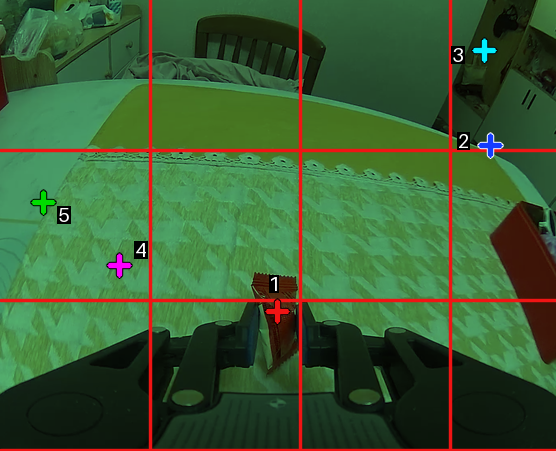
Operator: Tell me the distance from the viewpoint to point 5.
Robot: About 22.0 centimetres.
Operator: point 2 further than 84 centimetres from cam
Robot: Yes.
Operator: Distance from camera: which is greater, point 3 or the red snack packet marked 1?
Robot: Point 3.
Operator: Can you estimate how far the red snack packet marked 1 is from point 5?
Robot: About 24.3 centimetres.
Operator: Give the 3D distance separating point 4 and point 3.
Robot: About 339.3 centimetres.
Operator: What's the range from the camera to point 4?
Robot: About 19.6 centimetres.
